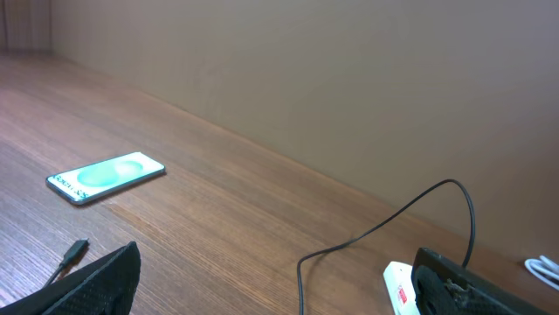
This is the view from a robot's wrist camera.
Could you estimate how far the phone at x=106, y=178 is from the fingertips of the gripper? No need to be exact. Distance is 38 centimetres.
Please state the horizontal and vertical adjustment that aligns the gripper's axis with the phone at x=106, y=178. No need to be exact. It's 24 centimetres to the left and 12 centimetres down.
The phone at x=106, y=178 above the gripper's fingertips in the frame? Yes.
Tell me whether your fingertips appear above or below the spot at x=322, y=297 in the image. In the image, the fingertips are above the spot at x=322, y=297.
